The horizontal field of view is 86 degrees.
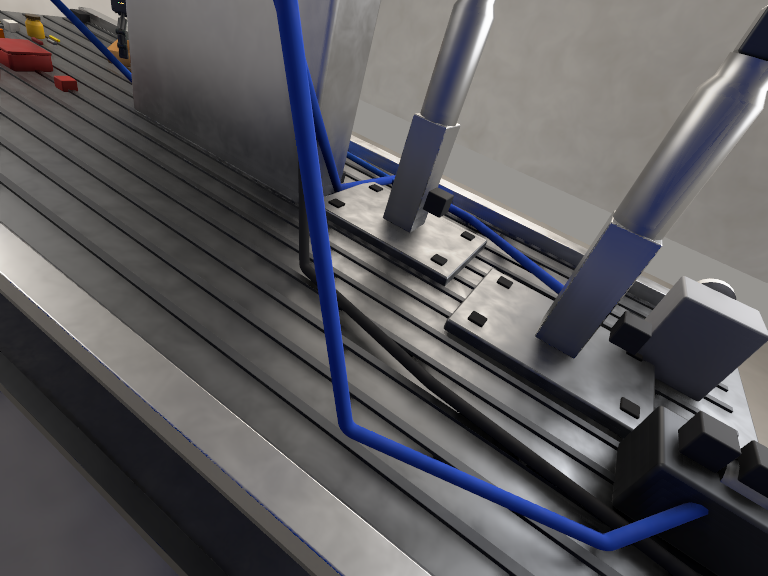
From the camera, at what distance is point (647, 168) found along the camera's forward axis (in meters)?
0.68

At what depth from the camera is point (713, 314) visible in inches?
32.02

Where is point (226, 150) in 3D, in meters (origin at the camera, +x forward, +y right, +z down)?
(1.158, -0.442, -0.386)

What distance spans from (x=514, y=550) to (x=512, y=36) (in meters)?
5.37

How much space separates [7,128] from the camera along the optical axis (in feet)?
3.35

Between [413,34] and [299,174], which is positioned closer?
[299,174]

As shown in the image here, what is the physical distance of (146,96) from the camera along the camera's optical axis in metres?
1.24

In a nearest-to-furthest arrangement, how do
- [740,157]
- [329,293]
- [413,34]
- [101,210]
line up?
[329,293] → [101,210] → [740,157] → [413,34]

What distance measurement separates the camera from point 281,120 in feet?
3.34

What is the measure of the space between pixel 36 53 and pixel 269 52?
94.3 cm

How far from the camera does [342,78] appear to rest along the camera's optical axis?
97.5 centimetres

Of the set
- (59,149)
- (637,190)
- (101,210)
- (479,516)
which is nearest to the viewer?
(479,516)

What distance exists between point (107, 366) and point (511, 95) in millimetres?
5322

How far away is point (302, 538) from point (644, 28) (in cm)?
531.0

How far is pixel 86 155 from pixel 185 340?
0.69m

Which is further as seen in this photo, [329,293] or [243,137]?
[243,137]

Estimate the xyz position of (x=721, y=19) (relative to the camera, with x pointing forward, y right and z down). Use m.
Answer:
(3.774, 3.087, -2.456)

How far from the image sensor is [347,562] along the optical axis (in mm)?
426

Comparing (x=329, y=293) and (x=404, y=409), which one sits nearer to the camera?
(x=329, y=293)

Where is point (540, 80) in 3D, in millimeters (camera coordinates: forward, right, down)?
(4690, 1779, -2359)

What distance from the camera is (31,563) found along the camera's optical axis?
1.04 meters

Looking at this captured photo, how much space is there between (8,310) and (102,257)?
35.00 inches

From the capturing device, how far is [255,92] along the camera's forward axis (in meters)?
1.03
